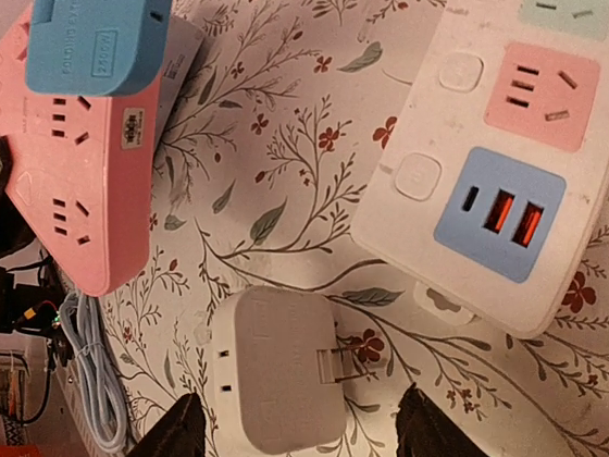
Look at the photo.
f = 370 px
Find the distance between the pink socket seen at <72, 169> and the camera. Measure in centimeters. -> 12.3cm
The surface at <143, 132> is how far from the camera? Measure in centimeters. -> 13.0cm
